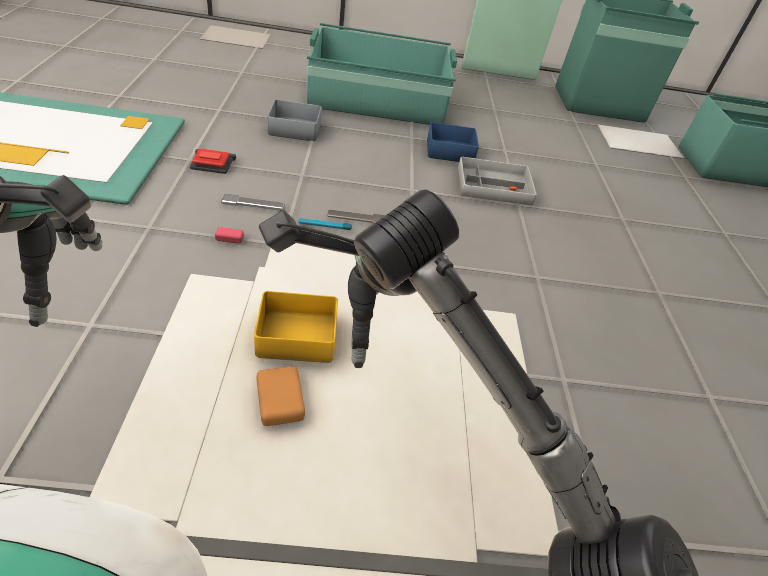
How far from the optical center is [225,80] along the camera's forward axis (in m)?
1.50

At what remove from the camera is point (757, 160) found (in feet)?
4.64

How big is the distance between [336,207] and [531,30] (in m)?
1.05

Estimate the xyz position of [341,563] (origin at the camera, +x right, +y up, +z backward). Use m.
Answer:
(-0.049, -0.319, -0.617)

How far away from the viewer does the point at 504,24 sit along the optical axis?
1.71 m

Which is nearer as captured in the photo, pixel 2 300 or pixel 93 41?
pixel 2 300

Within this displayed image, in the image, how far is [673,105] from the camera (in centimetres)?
181.7

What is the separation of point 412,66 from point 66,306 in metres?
1.19

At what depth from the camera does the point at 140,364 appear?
2.570 feet

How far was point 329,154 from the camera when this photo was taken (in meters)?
1.29

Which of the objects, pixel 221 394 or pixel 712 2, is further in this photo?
pixel 712 2

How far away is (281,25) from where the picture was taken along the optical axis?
2477 mm

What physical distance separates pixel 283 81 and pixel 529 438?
139.6 centimetres

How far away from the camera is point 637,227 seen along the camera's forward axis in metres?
1.24

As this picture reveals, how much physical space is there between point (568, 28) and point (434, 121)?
141.1cm

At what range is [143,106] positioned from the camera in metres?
1.33

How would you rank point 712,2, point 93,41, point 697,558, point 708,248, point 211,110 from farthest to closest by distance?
point 712,2, point 93,41, point 211,110, point 708,248, point 697,558

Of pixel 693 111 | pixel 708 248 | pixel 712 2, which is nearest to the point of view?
pixel 708 248

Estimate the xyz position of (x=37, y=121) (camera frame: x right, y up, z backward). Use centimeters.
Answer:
(-77.4, 37.2, -119.1)

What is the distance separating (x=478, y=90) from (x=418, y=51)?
0.785ft

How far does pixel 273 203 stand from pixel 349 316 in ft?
1.12

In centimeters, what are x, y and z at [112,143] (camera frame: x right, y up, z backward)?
(-59.4, 31.6, -116.8)

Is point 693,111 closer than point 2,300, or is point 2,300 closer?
point 2,300
